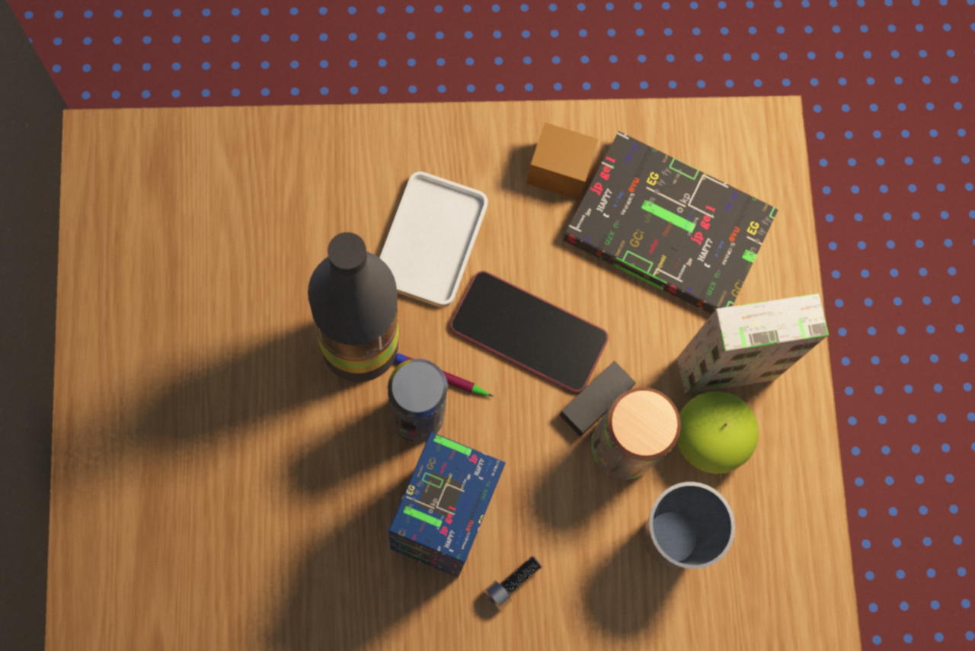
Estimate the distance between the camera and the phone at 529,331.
1.37 m
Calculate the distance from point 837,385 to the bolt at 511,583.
0.97 m
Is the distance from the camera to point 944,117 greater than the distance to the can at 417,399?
Yes
